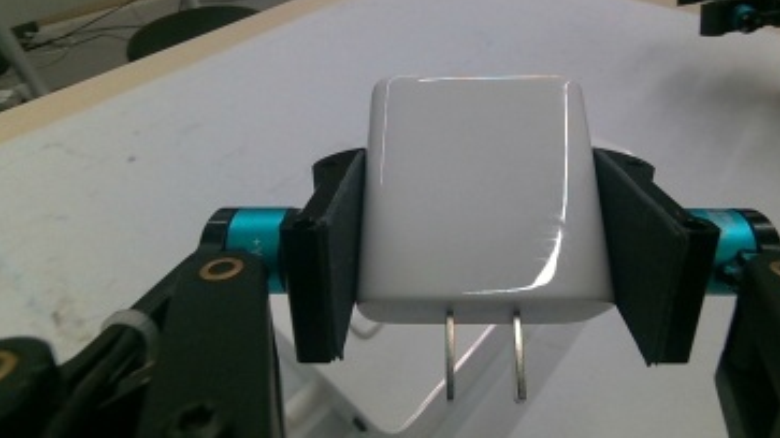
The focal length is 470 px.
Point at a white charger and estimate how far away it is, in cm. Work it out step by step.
Position in the image: (484, 250)
Endpoints: (363, 239), (601, 236)
Size in pixels = sqrt((601 - 363)^2 + (239 - 236)^2) = 238 px
True size: about 4.8 cm
Distance from the camera = focal length * true size / size in pixels = 470 * 4.8 / 238 = 9.5 cm
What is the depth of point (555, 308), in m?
0.09
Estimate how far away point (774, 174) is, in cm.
32.5
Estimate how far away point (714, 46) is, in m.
0.48
